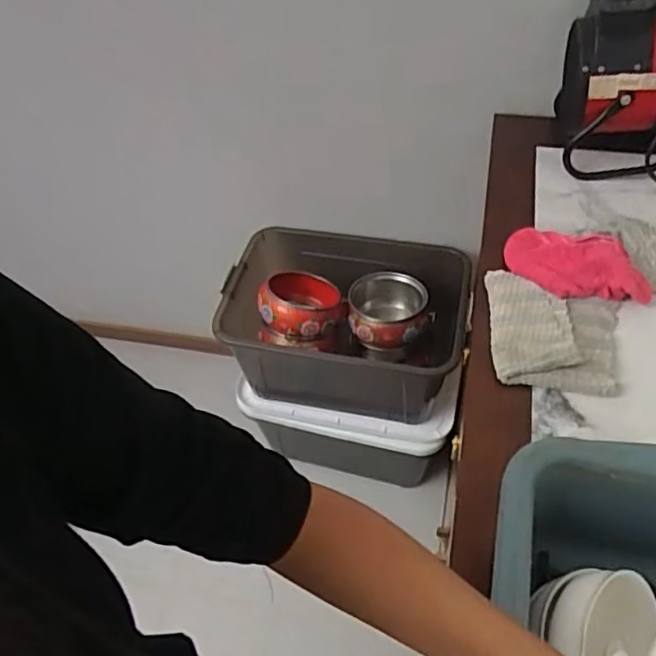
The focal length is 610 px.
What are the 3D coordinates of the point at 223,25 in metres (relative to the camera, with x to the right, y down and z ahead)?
(-0.143, -0.414, 0.836)

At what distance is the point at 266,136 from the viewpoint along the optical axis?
114.6cm

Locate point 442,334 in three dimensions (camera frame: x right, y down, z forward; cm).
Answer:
(26.6, 1.5, 141.7)

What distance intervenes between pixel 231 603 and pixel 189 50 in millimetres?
1204

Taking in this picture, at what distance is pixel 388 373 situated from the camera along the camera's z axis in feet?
4.722

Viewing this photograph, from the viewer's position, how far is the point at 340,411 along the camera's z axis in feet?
4.641

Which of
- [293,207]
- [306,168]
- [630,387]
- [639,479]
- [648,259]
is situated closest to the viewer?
[639,479]

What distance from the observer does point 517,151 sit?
1.056 meters

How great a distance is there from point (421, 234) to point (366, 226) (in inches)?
4.81

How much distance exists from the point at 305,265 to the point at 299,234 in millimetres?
78

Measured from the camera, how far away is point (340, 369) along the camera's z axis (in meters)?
1.433

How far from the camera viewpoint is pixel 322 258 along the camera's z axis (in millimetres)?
1443

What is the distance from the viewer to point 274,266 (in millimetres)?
1444

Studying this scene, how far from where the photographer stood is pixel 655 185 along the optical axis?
3.102ft

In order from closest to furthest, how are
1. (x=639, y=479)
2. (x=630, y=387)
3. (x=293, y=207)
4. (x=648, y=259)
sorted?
(x=639, y=479) < (x=630, y=387) < (x=648, y=259) < (x=293, y=207)

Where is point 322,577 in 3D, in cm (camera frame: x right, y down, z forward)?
(-0.3, 15.3, 37.4)

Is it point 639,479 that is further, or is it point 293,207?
point 293,207

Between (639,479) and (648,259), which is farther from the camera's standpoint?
(648,259)

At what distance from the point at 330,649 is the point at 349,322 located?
0.757 metres

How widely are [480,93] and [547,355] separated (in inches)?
20.17

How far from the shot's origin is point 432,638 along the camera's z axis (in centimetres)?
33.8

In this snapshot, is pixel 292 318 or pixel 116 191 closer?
pixel 292 318

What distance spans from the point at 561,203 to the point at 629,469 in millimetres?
560
